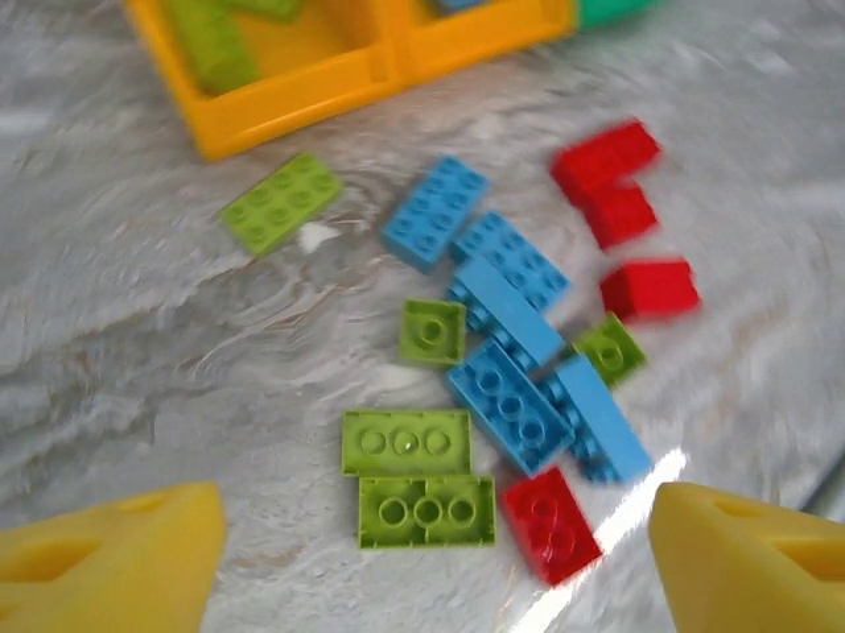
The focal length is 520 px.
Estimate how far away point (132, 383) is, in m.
0.257
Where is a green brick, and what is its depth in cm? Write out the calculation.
Pixel: (403, 511)
Edges: (360, 513), (494, 509)
Apparent size = √((494 - 360)² + (513 - 509)²) = 134 px
Actual size ≈ 6.3 cm
Depth = focal length × actual size / apparent size = 520 × 6.3 / 134 = 24.4 cm
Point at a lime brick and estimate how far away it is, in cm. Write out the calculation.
Pixel: (609, 346)
Edges: (593, 330), (630, 373)
Apparent size = √((630 - 593)² + (373 - 330)²) = 57 px
Actual size ≈ 3.0 cm
Depth = focal length × actual size / apparent size = 520 × 3.0 / 57 = 27.4 cm
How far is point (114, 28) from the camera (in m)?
0.316
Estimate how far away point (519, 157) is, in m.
0.328
